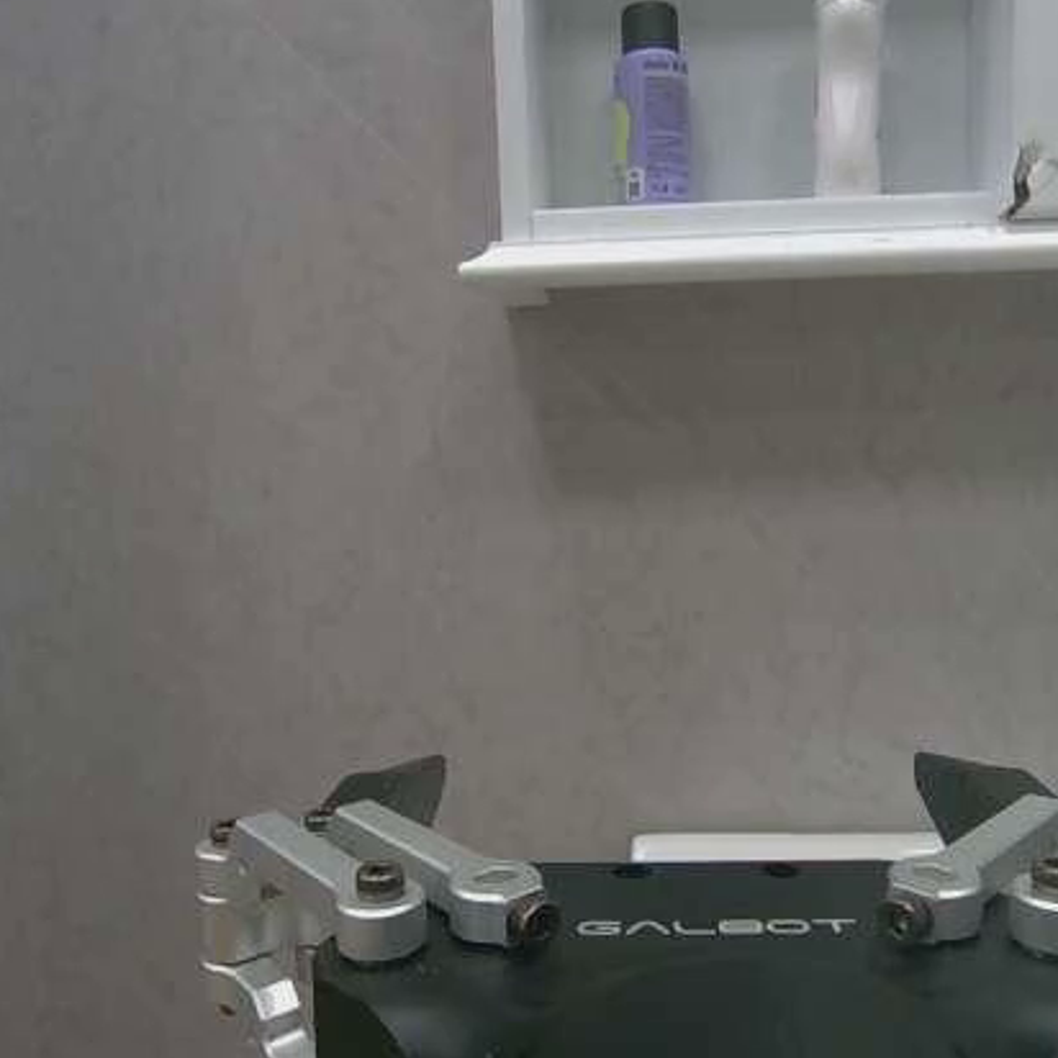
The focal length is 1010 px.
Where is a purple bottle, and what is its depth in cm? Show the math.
Location: (653, 73)
Endpoints: (652, 1), (652, 201)
Size in pixels = 201 - 1 = 200 px
Actual size ~ 11.2 cm
Depth = focal length * actual size / size in pixels = 1010 * 11.2 / 200 = 56.6 cm
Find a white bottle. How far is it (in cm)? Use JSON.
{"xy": [851, 1], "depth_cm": 54.1}
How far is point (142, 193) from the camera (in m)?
0.657
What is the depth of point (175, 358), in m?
0.670
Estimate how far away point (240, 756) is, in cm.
70.6
